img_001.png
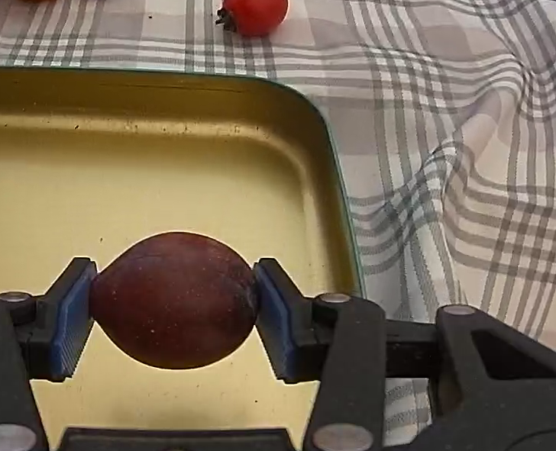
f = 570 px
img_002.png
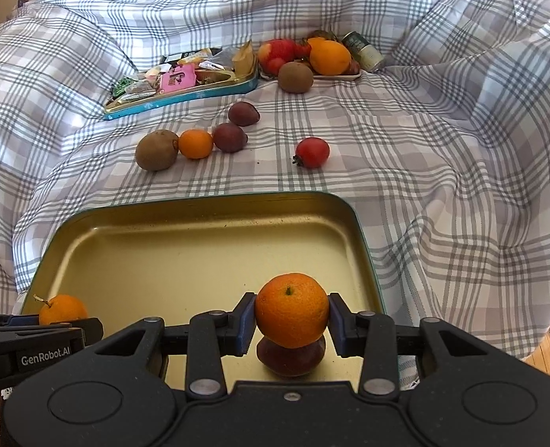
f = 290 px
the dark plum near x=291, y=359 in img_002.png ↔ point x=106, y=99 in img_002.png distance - 617 mm
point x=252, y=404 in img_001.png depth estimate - 205 mm
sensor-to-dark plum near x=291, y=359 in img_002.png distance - 165 mm
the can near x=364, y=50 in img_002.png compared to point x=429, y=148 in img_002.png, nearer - point x=429, y=148 in img_002.png
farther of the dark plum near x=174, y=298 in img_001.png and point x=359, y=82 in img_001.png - point x=359, y=82 in img_001.png
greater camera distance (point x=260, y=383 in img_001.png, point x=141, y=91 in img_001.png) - point x=141, y=91 in img_001.png
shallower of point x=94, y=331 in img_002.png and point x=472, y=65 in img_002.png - point x=94, y=331 in img_002.png
